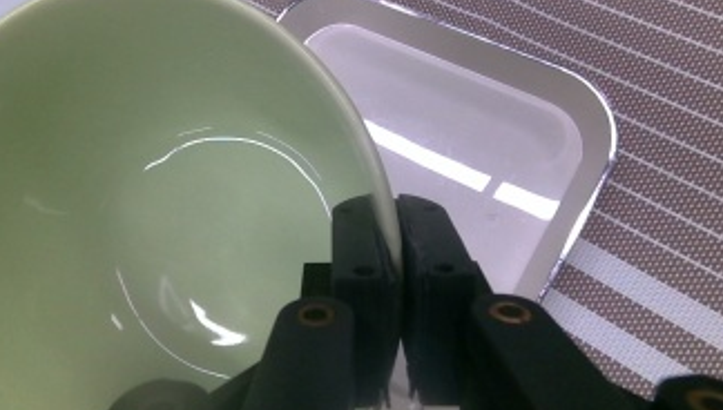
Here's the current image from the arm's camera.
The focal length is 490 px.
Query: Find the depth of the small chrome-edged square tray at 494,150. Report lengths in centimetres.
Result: ~20.3 centimetres
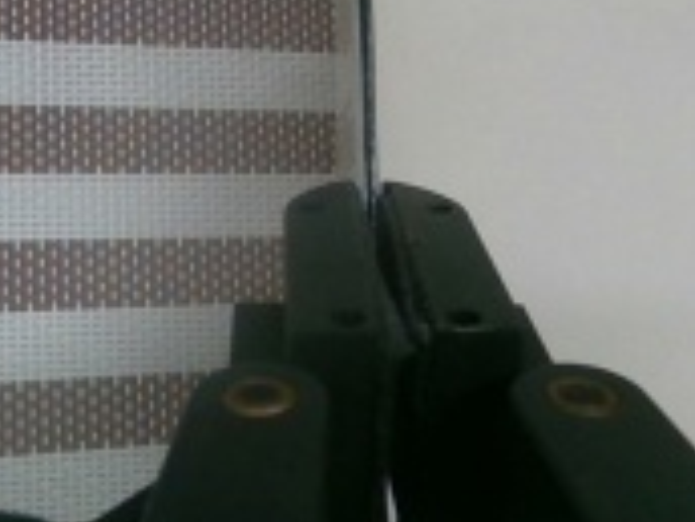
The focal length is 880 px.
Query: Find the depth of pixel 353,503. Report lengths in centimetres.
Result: ~8.3 centimetres
